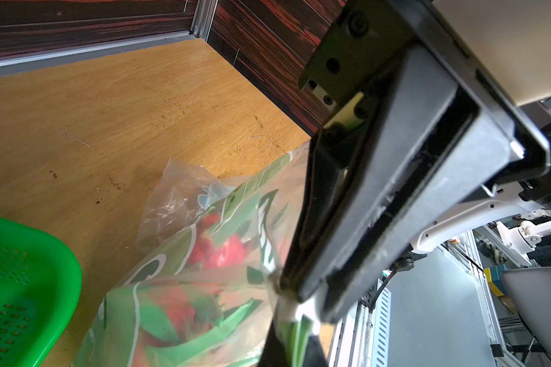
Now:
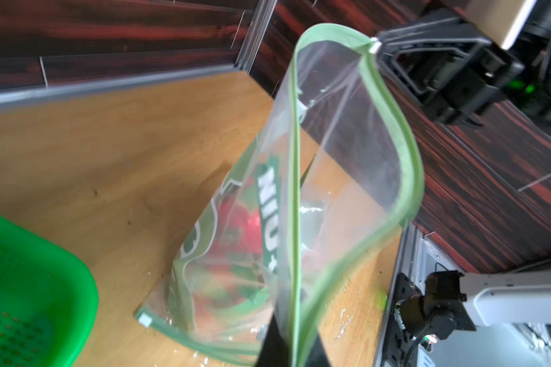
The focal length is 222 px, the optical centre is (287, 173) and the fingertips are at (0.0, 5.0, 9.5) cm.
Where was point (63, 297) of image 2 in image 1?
[44, 272]
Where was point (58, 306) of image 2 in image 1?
[41, 284]
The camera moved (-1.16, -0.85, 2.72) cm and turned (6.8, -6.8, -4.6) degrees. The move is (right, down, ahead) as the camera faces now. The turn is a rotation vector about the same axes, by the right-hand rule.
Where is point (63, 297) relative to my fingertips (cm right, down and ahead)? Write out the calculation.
Match in image 1: (44, 272)
Lens distortion: small
With the camera's turn undone = (44, 272) rotated by (-6.8, 6.8, 4.6) degrees = (78, 274)
Disparity in y = 274 − 297 = -23 px
Pixels from centre = 274 − 173 = 101 px
Depth = (focal length × move down − pixels from centre × move ahead) ÷ disparity = (222 × (-0.85) − 101 × 2.72) ÷ (-23) = (-188.7 − 274.72) ÷ (-23) = -463.42 ÷ (-23) = 20.1 cm
Right of the camera ≈ -20.4 cm
Down from the camera ≈ 10.5 cm
From the fingertips = (right, down, depth) − fingertips = (-20.4, 10.5, 20.1) − (0.0, 5.0, 9.5) = (-20.4, 5.5, 10.6) cm
Is that point where the fingertips would close? no
